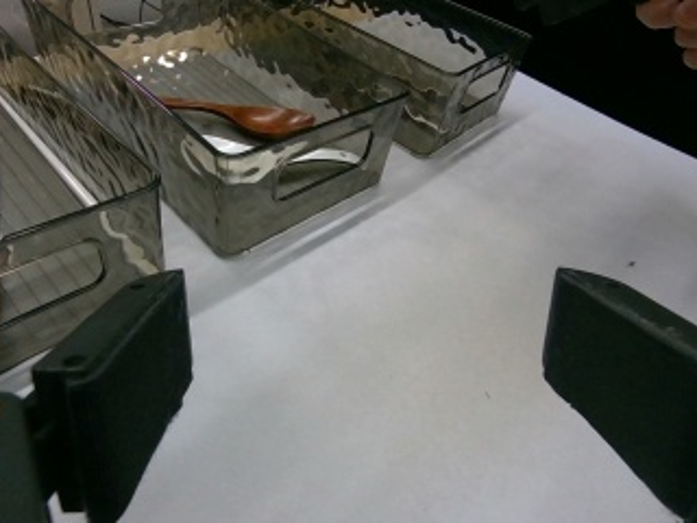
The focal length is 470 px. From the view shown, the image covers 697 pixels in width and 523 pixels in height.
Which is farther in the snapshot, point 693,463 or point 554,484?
point 554,484

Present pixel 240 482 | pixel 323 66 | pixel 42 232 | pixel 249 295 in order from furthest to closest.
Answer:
pixel 323 66
pixel 249 295
pixel 240 482
pixel 42 232

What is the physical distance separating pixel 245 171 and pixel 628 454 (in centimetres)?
21.2

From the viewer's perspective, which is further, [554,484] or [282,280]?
[282,280]

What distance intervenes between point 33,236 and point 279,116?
229 mm

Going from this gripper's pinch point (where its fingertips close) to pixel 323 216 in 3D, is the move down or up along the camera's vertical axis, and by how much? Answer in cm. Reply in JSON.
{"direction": "up", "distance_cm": 3.9}

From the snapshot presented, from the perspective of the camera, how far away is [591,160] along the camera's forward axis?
461mm

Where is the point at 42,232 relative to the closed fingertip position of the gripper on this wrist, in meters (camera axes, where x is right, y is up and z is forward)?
(-0.125, 0.019, 0.065)

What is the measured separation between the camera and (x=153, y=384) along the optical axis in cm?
8.0

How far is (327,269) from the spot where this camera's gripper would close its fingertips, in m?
0.186

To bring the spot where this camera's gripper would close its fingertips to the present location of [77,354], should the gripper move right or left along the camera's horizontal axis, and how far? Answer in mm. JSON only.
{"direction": "left", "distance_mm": 44}

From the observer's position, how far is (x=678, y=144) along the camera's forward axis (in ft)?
2.029

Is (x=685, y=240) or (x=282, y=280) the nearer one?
(x=282, y=280)

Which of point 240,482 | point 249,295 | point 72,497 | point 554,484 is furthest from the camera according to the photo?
point 249,295

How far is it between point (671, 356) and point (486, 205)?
1.049 feet

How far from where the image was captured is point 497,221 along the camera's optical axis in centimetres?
36.7

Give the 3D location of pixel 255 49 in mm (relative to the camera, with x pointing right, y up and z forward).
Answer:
(-83, 189, 417)

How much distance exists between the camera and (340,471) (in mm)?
215

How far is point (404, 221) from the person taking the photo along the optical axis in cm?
34.5

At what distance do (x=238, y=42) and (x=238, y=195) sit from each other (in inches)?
9.66

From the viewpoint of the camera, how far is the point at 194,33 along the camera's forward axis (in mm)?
450

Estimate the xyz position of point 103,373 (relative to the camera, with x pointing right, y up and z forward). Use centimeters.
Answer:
(-3.4, -1.6, 6.4)

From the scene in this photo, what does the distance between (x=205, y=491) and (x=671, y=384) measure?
0.185 meters

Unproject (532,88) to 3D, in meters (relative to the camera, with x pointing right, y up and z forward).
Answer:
(0.212, 0.200, 0.552)

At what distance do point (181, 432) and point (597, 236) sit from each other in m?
0.334

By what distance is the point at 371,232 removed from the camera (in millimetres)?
331

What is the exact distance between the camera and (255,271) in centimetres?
28.6
